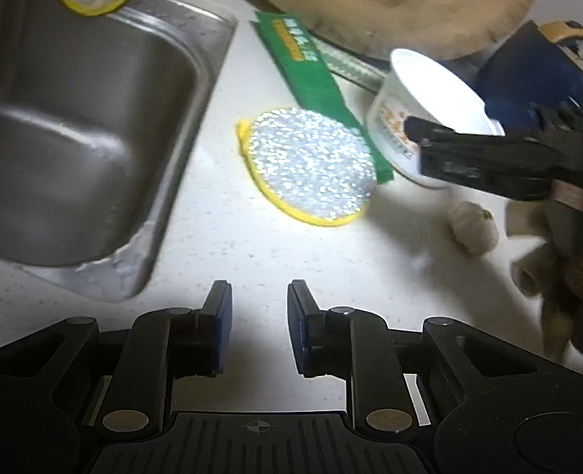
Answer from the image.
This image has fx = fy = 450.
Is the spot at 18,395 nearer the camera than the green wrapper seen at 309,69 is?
yes

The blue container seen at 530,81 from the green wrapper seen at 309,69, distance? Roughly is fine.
10 inches

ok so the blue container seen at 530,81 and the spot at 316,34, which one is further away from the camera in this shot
the spot at 316,34

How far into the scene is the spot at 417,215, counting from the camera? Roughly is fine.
16 inches

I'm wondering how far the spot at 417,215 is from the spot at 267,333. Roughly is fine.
8 inches

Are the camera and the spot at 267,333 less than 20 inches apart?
yes

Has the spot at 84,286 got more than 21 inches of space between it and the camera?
no

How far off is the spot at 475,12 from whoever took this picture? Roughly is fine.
19 inches

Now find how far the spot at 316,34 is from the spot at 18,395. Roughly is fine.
21 inches

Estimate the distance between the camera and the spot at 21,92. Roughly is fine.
19 inches

